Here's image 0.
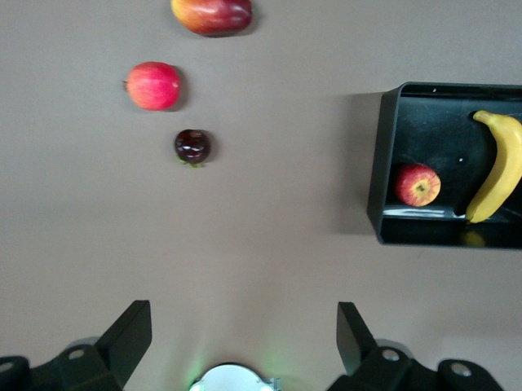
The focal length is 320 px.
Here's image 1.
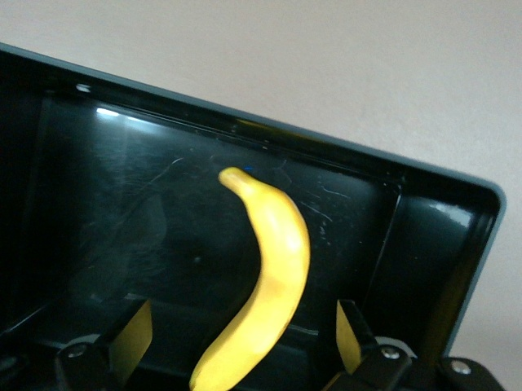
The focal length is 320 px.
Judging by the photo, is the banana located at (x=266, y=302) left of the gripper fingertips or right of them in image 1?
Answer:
right
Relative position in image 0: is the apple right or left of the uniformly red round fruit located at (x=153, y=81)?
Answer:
right
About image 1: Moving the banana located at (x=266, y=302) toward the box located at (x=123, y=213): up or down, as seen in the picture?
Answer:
up
